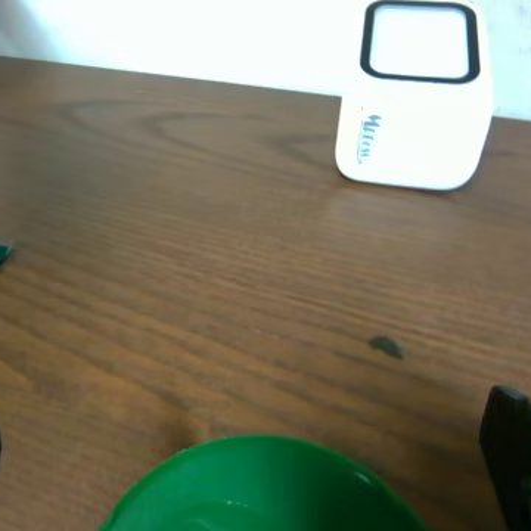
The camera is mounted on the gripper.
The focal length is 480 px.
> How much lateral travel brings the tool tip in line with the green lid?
right by 0.5 cm
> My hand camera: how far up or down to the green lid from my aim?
down by 0.6 cm
